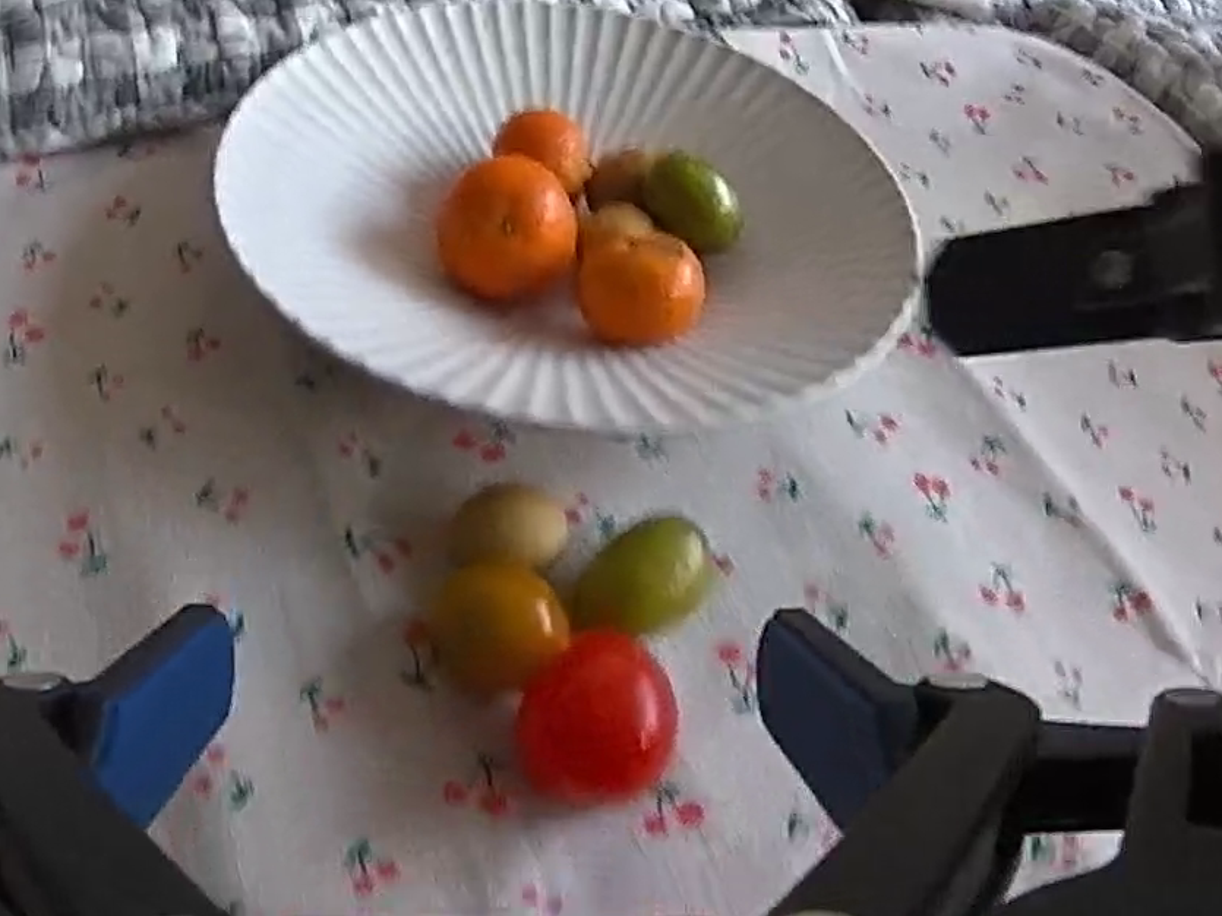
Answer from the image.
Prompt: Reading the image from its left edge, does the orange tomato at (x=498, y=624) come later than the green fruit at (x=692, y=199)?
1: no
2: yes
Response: 1: no

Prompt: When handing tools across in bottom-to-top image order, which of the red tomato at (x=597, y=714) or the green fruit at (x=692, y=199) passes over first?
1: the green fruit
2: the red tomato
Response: 2: the red tomato

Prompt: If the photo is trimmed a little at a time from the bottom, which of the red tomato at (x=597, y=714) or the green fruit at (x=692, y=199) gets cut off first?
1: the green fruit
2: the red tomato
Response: 2: the red tomato

